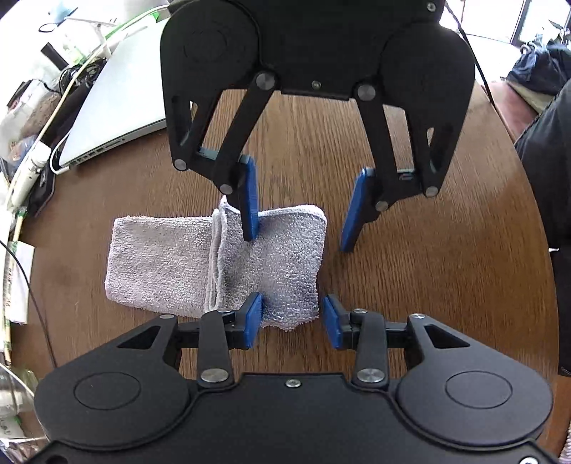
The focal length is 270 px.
Would you say the brown desk at <428, 268> sits under 0.073 meters away from the camera? True or false?
Answer: false
Out of the white laptop at <117, 106> and the towel at <217, 264>, which is closer in?
Answer: the towel
How far off is the point at <294, 248> from the white laptop at <117, 106>?
Answer: approx. 0.288 meters
Relative to the camera, is the point at <294, 248> farther off than the point at <343, 132>? True or false?
Answer: false
Of the point at <101, 56> and the point at <291, 110>, which one is farther from the camera?
Answer: the point at <101, 56>
